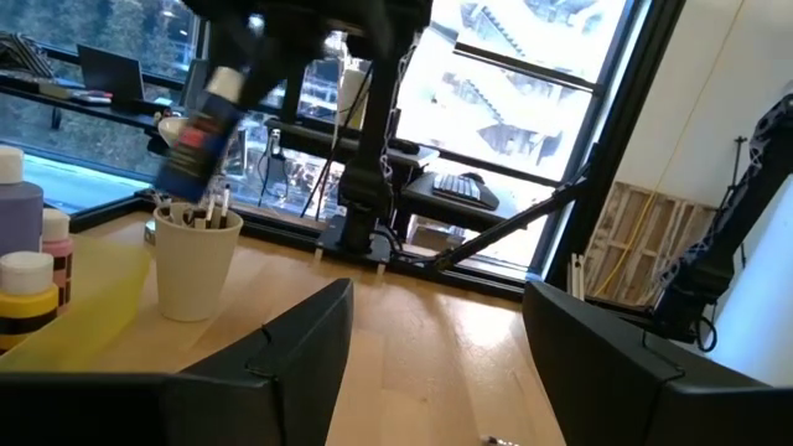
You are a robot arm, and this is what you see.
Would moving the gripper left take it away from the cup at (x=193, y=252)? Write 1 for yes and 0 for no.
0
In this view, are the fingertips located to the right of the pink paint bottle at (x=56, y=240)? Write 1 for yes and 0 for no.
1
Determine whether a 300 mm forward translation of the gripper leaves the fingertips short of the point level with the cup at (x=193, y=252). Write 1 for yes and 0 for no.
0
